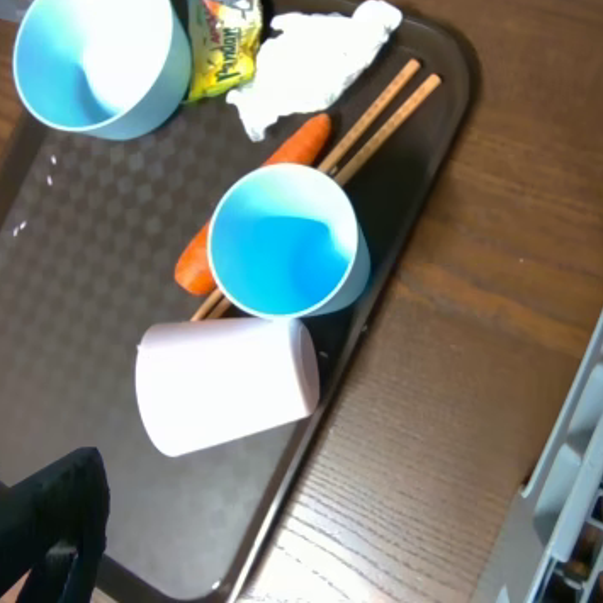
Starting from the current fingertip position, how should the arm move in the gripper frame to reach the carrot at column 298, row 152? Reply in plain English.
0.042 m to the left, 0.010 m up and 0.273 m forward to reach the carrot at column 298, row 152.

Of the cup at column 287, row 252 and the brown serving tray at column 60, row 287, which is nearer to your fingertips? Reply in plain English.
The answer is the cup.

